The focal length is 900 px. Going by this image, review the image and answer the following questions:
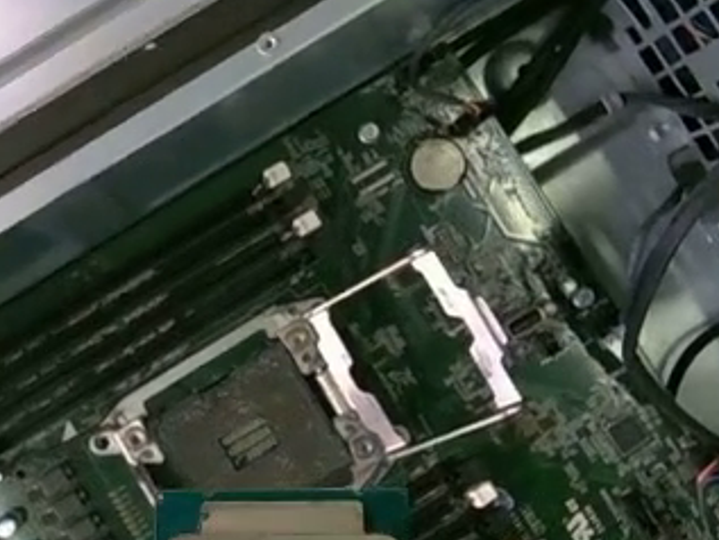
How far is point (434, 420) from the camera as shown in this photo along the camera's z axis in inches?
13.46

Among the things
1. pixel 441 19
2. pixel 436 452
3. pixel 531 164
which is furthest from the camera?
pixel 531 164

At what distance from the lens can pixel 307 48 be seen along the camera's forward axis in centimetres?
19.3

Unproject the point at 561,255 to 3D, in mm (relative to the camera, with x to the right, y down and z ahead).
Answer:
(74, -6, 351)

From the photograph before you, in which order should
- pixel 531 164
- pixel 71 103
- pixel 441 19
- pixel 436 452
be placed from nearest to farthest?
pixel 71 103, pixel 441 19, pixel 436 452, pixel 531 164

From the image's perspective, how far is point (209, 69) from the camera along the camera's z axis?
7.38 inches

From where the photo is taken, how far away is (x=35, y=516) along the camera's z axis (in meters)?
0.319

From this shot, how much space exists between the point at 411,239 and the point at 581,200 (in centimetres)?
7.3

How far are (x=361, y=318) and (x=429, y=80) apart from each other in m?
0.094

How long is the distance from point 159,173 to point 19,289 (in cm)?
8.3

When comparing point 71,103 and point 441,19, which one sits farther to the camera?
point 441,19

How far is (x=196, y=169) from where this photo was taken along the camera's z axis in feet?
1.019

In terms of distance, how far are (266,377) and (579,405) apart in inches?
4.62

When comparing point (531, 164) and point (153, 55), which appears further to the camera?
point (531, 164)

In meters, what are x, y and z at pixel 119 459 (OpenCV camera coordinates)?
(-0.089, 0.070, 0.325)

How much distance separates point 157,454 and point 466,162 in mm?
158

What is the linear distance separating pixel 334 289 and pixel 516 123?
99 mm

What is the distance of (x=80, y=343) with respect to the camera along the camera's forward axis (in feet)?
1.062

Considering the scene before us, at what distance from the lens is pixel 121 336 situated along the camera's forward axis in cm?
32.6

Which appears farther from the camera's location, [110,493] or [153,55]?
[110,493]

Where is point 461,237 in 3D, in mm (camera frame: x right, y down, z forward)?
(37, -12, 347)

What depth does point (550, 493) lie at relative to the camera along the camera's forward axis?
346mm

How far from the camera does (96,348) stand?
325 millimetres
